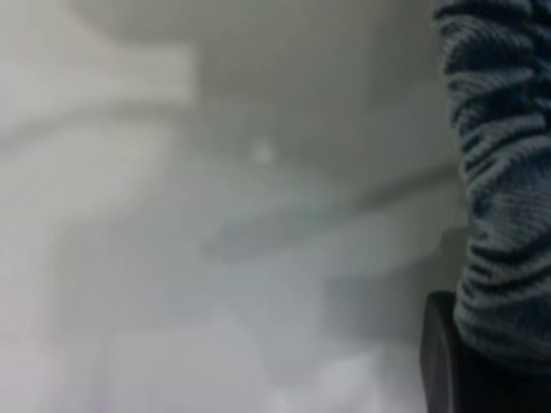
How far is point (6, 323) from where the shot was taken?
0.22 m

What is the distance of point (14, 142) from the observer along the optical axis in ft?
0.69

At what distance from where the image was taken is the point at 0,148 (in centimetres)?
20.9

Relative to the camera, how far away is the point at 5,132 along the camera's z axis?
0.683 ft
